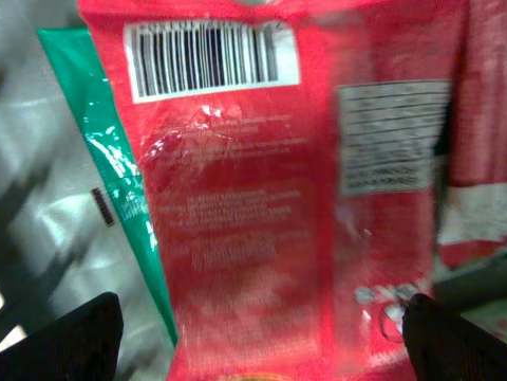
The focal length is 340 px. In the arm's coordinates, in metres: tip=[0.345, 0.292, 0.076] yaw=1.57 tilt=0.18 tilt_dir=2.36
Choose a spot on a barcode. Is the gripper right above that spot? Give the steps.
Barcode: at (190, 57)
Going straight down, the gripper lands at: (253, 293)
Gap right in the image ≈ -0.015 m
Gap up in the image ≈ 0.066 m
Image right, in the arm's axes = (cos(yaw), sin(yaw)) = (cos(1.57), sin(1.57)) = (0.001, 1.000)
Image up, in the arm's axes = (-sin(yaw), cos(yaw)) = (-1.000, 0.001)
Move = gap right × image right + gap up × image up = -0.015 × (0.001, 1.000) + 0.066 × (-1.000, 0.001) = (-0.066, -0.015) m
Target = tip + move = (0.345, 0.292) + (-0.066, -0.015) = (0.279, 0.277) m
Length of the move = √((-0.066)² + (-0.015)²) = 0.068 m
Lined up (within 0.02 m)? 0.068 ≥ 0.02, so no
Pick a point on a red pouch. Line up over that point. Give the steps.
Red pouch: at (482, 225)
Going straight down, the gripper lands at: (253, 293)
Gap right in the image ≈ 0.092 m
Gap up in the image ≈ 0.008 m
Image right, in the arm's axes = (cos(yaw), sin(yaw)) = (cos(1.57), sin(1.57)) = (0.001, 1.000)
Image up, in the arm's axes = (-sin(yaw), cos(yaw)) = (-1.000, 0.001)
Move = gap right × image right + gap up × image up = 0.092 × (0.001, 1.000) + 0.008 × (-1.000, 0.001) = (-0.008, 0.092) m
Target = tip + move = (0.345, 0.292) + (-0.008, 0.092) = (0.337, 0.384) m
Length of the move = √((-0.008)² + 0.092²) = 0.092 m
Lined up before the move (within 0.02 m)? 0.092 ≥ 0.02, so no
